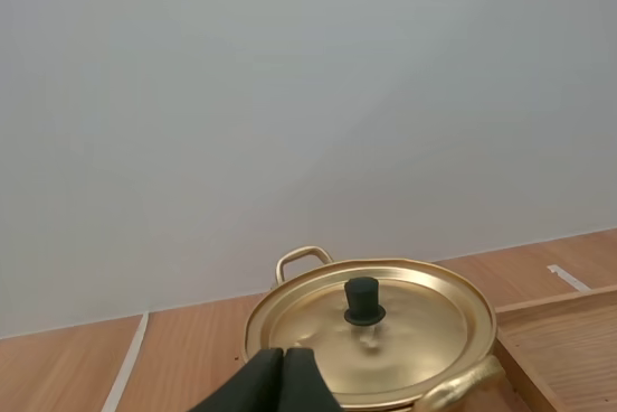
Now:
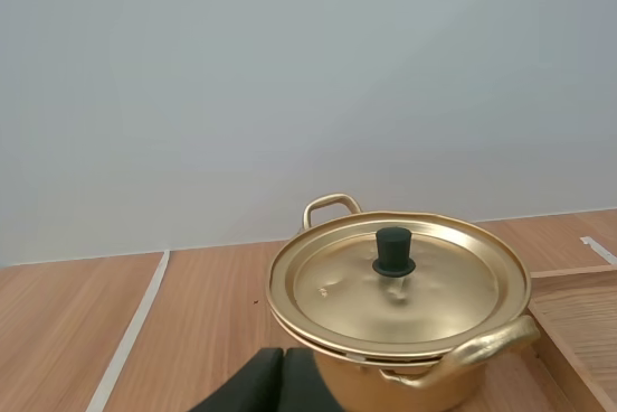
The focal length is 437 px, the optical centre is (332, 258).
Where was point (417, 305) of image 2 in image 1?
[389, 352]
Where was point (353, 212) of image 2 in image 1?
[325, 262]
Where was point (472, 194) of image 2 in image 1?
[440, 233]
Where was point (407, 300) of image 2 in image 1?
[379, 348]
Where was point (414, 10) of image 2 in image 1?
[366, 69]
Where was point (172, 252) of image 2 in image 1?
[151, 314]
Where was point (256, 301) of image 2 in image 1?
[237, 358]
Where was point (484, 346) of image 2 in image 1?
[452, 390]
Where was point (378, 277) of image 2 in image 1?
[350, 327]
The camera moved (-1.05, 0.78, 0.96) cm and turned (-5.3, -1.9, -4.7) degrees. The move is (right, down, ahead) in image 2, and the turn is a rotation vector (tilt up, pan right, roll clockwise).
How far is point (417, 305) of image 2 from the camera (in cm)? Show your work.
Match in image 1: (389, 352)
Lens distortion: small
With the camera's turn undone = (389, 352) rotated by (5.3, 1.9, 4.7) degrees = (397, 316)
Shift in x = 397 - 417 = -20 px
Pixels from centre = 397 - 332 = 65 px
Depth = (focal length * move right - pixels from centre * move ahead) / shift = (437 * (-1.05) - 65 * 0.96) / (-20) = (-458.85 - 62.4) / (-20) = -521.25 / (-20) = 26.1 cm
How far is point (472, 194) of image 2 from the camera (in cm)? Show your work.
Match in image 1: (440, 233)
Lens distortion: small
With the camera's turn undone = (440, 233) rotated by (5.3, 1.9, 4.7) degrees = (460, 201)
Shift in x = 460 - 472 = -12 px
Pixels from centre = 460 - 332 = 128 px
Depth = (focal length * move right - pixels from centre * move ahead) / shift = (437 * (-1.05) - 128 * 0.96) / (-12) = (-458.85 - 122.88) / (-12) = -581.73 / (-12) = 48.5 cm
